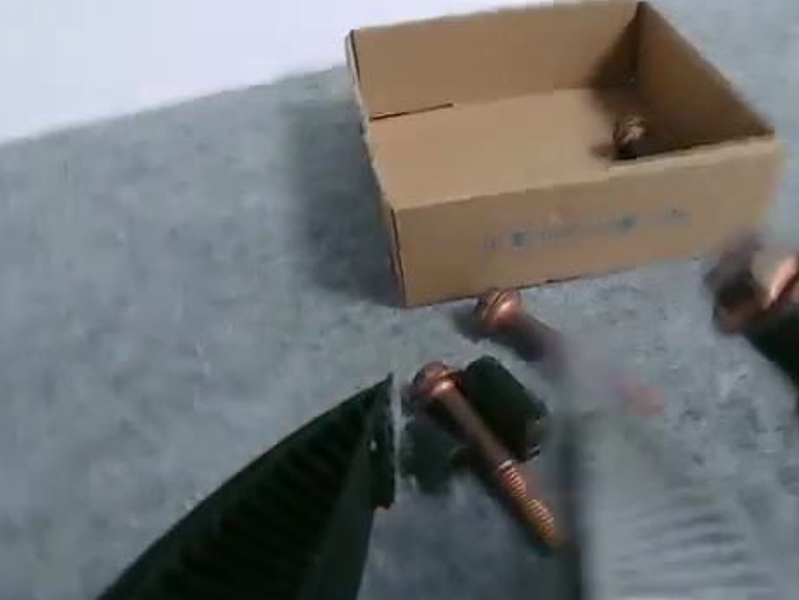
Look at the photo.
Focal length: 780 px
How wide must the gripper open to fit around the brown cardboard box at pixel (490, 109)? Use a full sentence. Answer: The brown cardboard box at pixel (490, 109) has a width of 166 mm.
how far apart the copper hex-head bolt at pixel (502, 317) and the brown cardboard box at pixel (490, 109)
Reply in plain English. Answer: Straight-line distance, the copper hex-head bolt at pixel (502, 317) to the brown cardboard box at pixel (490, 109): 166 mm.
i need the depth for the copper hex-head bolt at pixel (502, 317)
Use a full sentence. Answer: From where the picture was taken, the copper hex-head bolt at pixel (502, 317) is about 279 mm away.
